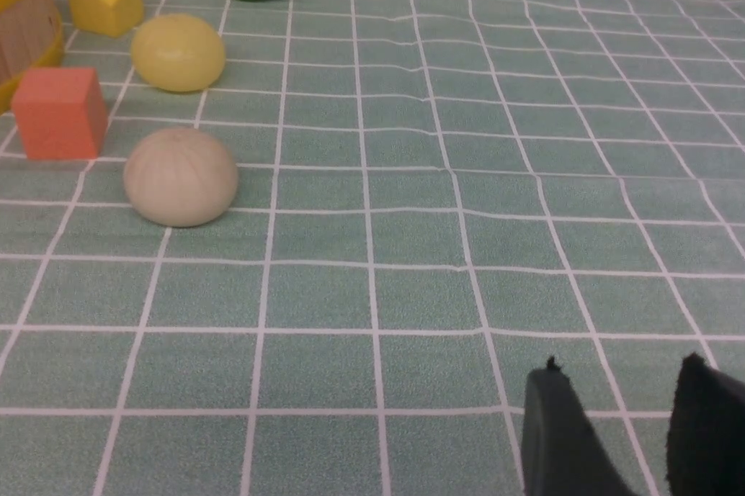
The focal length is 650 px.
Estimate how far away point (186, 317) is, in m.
0.277
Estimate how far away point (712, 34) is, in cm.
52.5
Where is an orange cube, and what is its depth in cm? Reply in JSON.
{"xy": [57, 103], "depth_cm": 32.9}
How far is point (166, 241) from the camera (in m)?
0.311
